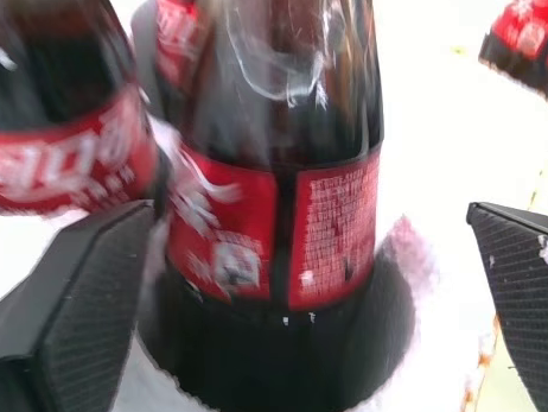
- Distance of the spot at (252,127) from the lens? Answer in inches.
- about 3.6in
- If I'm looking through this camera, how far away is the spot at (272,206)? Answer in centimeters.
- about 9.3cm
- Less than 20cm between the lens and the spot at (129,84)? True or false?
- true
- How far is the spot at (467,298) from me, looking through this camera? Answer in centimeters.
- about 11.2cm
